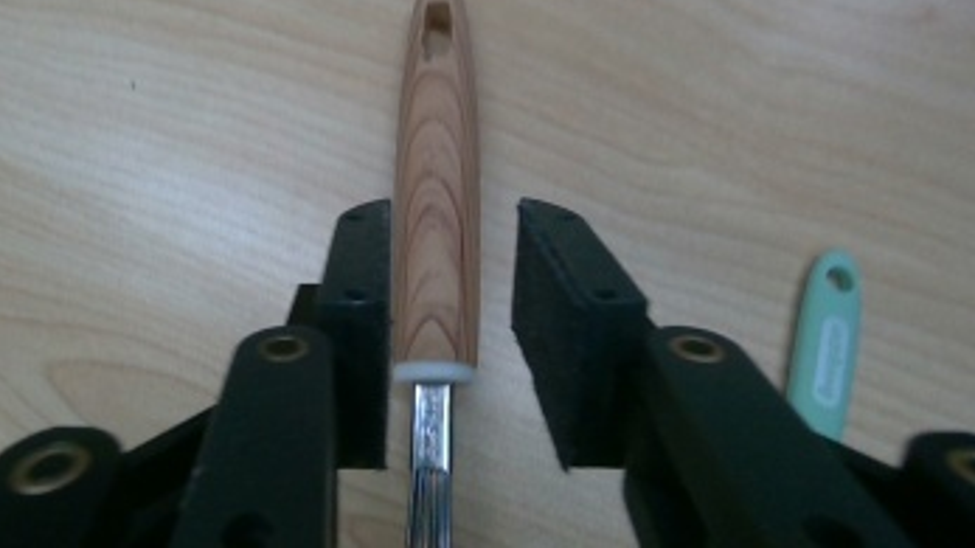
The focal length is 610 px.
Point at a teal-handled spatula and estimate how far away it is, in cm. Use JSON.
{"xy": [827, 344], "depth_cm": 16.2}
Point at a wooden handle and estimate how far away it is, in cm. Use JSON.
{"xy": [436, 181], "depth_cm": 16.2}
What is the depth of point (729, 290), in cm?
17.2
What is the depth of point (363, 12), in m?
0.203
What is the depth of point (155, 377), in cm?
16.2
